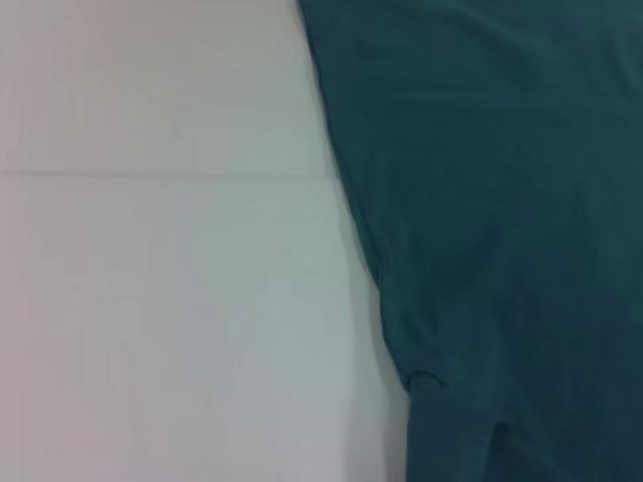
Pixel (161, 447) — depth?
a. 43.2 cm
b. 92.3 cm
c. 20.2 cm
c. 20.2 cm

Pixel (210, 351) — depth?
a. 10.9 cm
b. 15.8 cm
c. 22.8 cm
c. 22.8 cm

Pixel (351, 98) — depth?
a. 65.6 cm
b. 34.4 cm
b. 34.4 cm

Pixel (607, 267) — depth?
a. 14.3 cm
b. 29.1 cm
b. 29.1 cm

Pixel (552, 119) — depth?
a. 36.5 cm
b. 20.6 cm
a. 36.5 cm

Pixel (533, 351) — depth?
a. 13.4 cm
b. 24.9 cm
b. 24.9 cm

